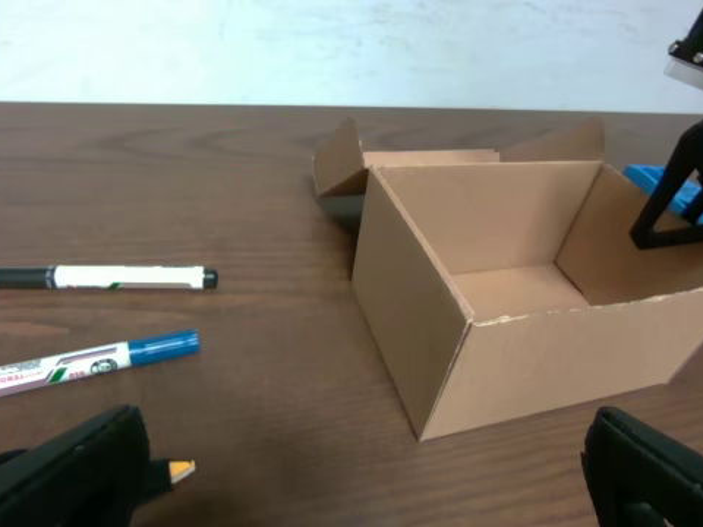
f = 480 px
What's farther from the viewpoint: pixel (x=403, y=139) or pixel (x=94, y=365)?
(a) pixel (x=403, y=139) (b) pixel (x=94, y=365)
a
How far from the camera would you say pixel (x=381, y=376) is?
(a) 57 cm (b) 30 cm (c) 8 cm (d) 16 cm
b
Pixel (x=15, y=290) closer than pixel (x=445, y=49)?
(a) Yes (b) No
a
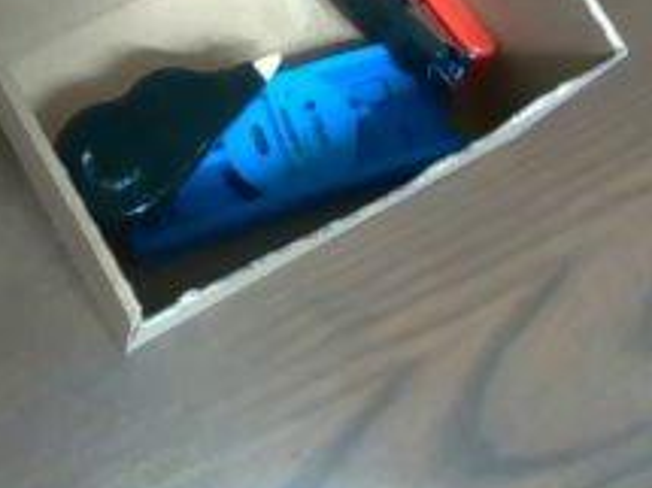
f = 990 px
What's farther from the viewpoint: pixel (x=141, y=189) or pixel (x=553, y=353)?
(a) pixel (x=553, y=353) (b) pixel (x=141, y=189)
a
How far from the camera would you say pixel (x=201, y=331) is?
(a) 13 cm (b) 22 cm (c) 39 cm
c
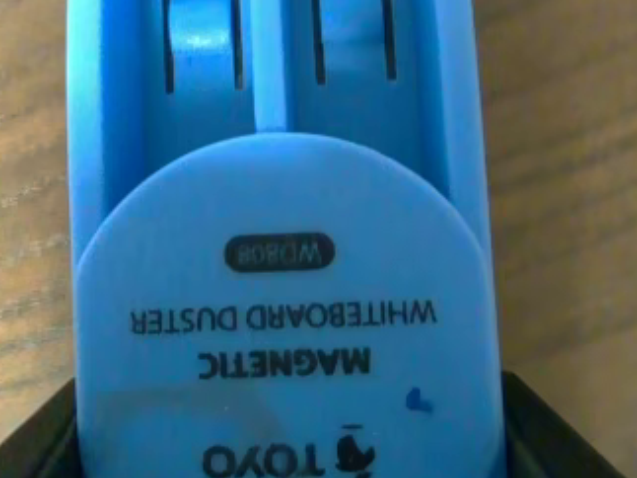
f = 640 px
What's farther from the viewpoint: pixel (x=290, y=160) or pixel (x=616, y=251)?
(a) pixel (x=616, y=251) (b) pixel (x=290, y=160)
a
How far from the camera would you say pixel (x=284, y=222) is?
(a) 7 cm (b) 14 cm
a
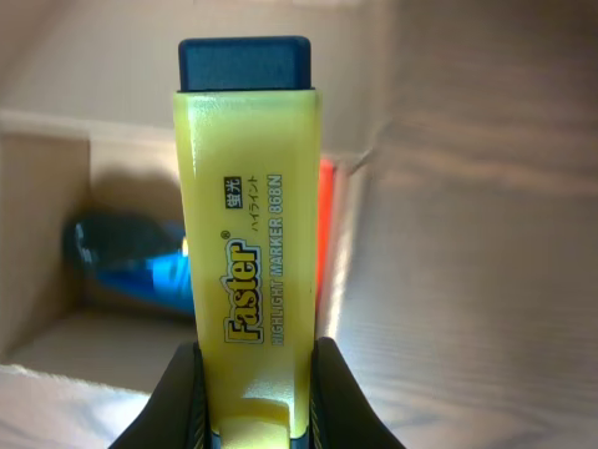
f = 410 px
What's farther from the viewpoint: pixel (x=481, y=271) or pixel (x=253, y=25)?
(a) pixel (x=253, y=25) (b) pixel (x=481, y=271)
b
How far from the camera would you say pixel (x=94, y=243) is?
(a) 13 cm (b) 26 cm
b
